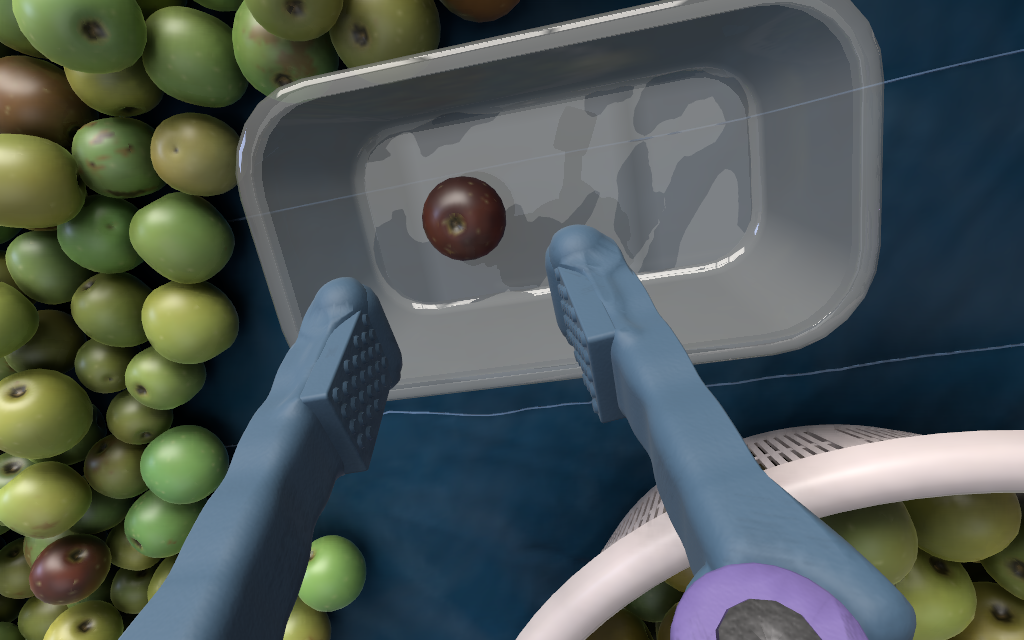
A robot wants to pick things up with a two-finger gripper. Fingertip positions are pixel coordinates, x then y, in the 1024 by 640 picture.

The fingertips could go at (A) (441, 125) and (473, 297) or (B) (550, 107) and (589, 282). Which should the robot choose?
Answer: A

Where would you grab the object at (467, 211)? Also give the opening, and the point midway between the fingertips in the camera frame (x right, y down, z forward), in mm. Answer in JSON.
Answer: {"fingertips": [[427, 153], [512, 269]], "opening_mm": 50, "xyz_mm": [-15, -38, 196]}

